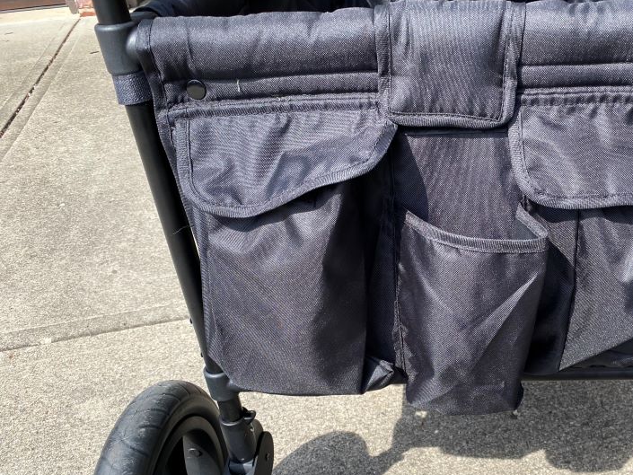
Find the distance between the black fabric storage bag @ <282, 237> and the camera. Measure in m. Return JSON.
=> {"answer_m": 0.806}
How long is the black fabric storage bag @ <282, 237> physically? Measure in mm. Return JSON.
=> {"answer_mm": 222}
